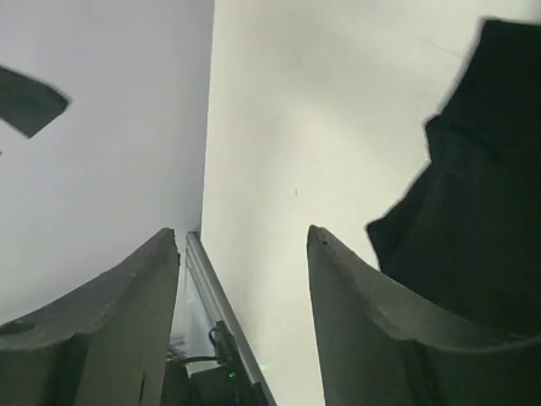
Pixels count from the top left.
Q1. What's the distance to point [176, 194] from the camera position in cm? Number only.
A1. 84.9

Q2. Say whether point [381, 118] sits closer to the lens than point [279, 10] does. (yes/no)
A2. yes

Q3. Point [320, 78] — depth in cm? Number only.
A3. 39.0

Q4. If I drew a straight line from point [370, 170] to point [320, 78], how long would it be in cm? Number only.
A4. 9.7

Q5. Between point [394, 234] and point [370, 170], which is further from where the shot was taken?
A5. point [370, 170]

